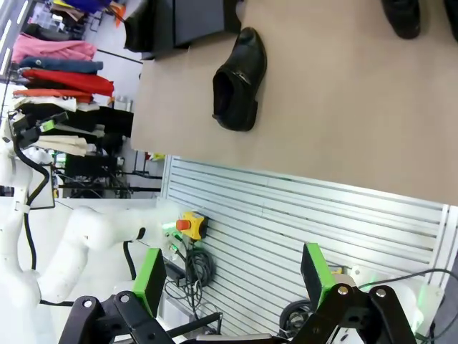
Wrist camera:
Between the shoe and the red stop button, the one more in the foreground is the shoe.
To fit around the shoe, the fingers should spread 0.11 m.
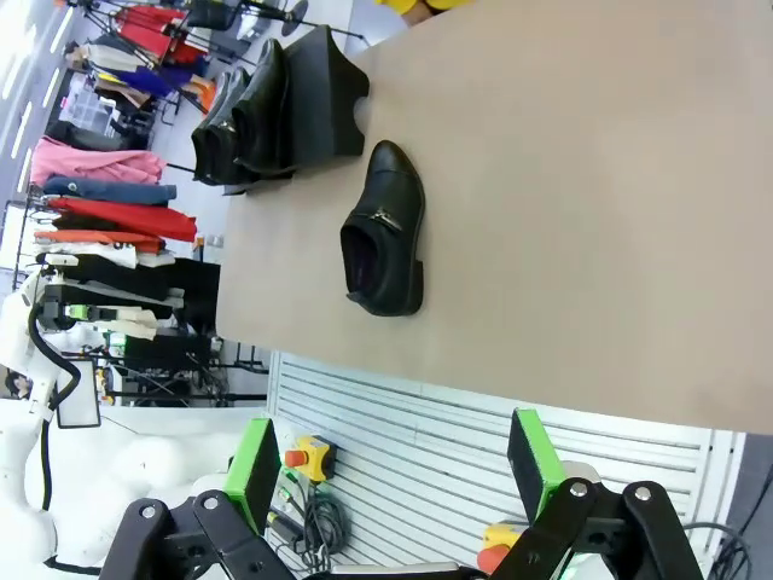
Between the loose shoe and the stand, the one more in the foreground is the loose shoe.
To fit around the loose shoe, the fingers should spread 0.11 m.
